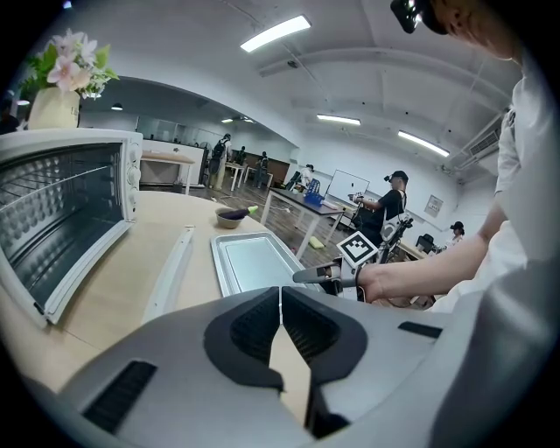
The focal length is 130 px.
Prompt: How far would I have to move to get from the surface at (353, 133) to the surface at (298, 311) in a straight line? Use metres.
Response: My estimate is 5.20 m.

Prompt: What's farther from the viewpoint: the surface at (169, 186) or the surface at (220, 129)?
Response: The surface at (220, 129) is the more distant one.

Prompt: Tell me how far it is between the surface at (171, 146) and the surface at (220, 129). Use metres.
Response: Around 2.66 m.

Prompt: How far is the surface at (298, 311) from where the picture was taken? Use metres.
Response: 0.08 m.

